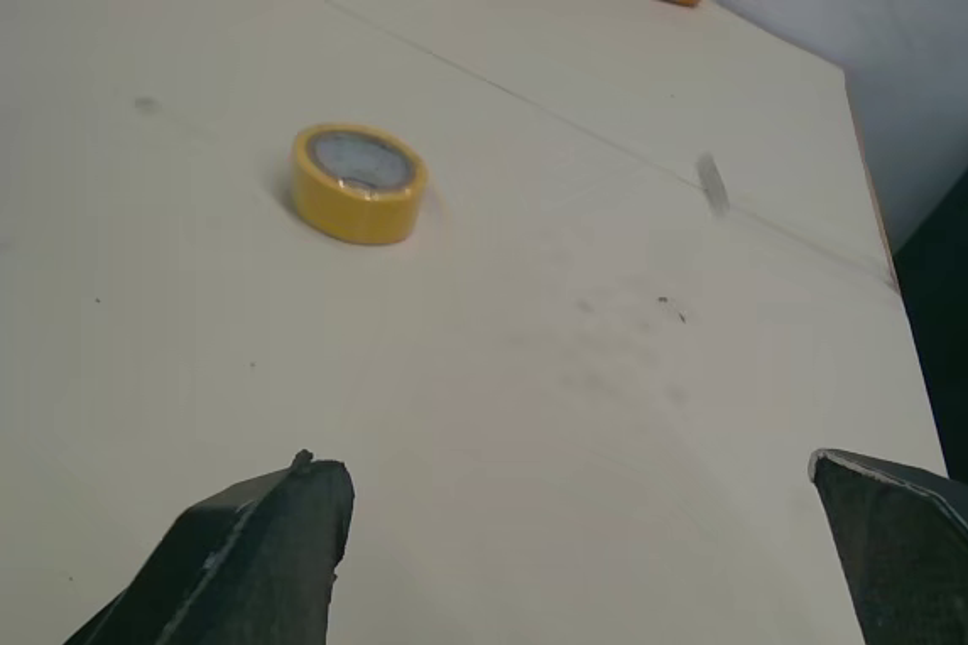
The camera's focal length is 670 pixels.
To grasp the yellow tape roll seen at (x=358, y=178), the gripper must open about 4.3 centimetres.
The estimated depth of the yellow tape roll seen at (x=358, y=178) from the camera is 23.4 centimetres.
